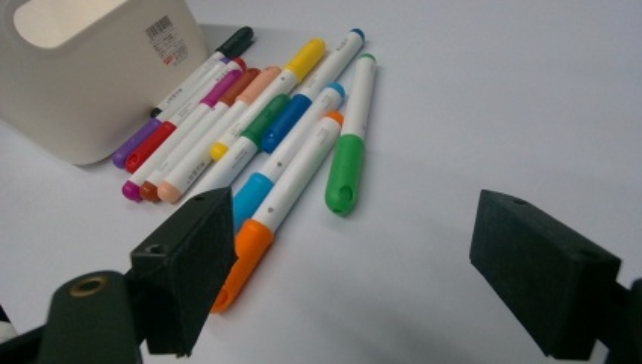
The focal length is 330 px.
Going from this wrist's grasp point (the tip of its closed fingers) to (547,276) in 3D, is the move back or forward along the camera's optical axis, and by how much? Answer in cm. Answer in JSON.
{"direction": "back", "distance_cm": 4.2}

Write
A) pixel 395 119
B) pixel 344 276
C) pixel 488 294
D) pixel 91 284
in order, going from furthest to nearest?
pixel 395 119 > pixel 344 276 > pixel 488 294 > pixel 91 284

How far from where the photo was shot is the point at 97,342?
0.05 m

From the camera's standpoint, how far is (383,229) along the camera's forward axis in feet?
0.53

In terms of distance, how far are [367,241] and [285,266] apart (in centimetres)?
4.2

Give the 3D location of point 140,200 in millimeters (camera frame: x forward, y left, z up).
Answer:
(224, 123, -12)

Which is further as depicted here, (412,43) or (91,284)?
(412,43)

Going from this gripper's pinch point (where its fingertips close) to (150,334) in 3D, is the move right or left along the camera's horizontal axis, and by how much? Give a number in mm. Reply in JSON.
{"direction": "left", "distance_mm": 44}

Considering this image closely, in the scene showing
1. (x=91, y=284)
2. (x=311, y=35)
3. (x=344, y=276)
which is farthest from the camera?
(x=311, y=35)

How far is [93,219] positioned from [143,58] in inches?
5.07

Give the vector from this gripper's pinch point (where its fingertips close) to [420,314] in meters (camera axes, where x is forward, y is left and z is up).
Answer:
(0.020, -0.031, -0.045)

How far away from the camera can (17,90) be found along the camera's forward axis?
0.21 meters

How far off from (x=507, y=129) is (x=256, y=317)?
0.16m

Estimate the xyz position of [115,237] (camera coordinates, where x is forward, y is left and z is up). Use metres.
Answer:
(0.210, 0.132, -0.035)

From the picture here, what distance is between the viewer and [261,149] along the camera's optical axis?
0.719ft

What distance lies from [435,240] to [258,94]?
166mm

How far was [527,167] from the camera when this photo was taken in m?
0.16

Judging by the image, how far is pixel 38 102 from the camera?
0.22m

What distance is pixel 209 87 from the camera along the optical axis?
272 millimetres

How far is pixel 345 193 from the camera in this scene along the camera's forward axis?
0.17m

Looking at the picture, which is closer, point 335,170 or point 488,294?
point 488,294

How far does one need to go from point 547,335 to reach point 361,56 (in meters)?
0.21

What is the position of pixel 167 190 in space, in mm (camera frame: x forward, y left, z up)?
(208, 97, -4)

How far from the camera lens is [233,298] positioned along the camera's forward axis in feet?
0.51

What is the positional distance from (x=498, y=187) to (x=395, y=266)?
2.49 inches

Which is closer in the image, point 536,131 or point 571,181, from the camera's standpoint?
point 571,181

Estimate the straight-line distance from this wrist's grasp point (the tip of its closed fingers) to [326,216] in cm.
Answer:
6.3
